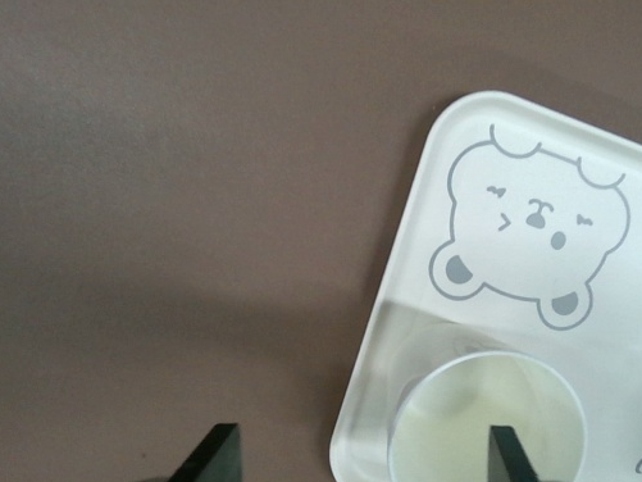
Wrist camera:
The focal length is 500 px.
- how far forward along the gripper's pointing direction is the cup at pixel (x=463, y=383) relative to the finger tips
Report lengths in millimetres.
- The cup at pixel (x=463, y=383) is 97 mm ahead.
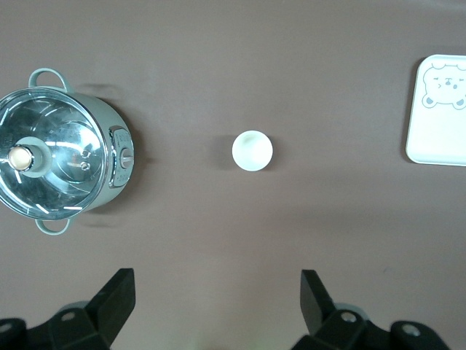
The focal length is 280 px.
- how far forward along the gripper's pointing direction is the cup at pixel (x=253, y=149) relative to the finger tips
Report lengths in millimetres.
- The cup at pixel (x=253, y=149) is 390 mm ahead.
